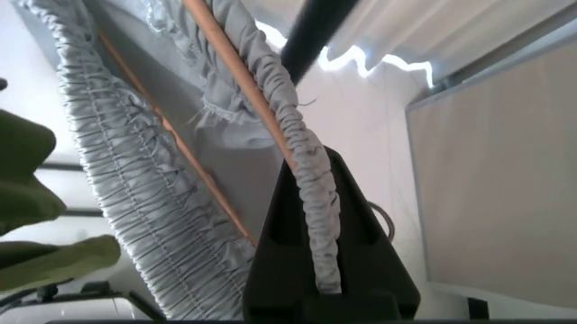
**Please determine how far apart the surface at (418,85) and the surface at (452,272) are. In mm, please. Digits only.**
892

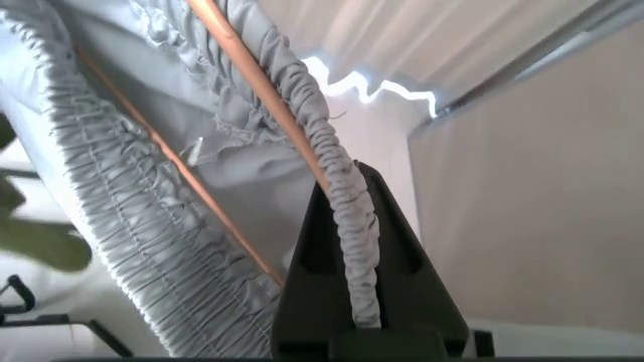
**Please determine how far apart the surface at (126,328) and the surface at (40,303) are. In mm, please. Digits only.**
234

